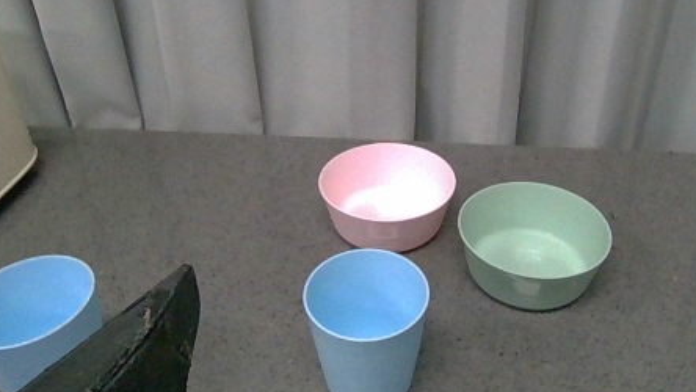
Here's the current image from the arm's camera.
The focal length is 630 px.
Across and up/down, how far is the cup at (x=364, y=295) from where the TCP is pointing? You'd go 3 centimeters to the left and 23 centimeters down.
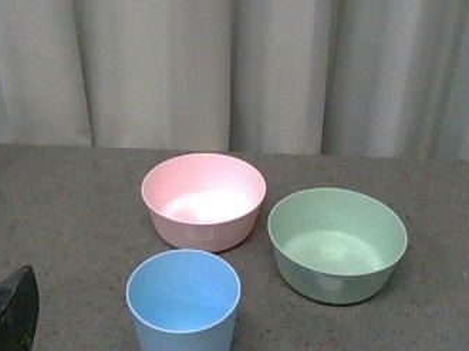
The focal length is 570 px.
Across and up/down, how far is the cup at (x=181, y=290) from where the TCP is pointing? You'd go 3 centimeters to the left and 23 centimeters down.
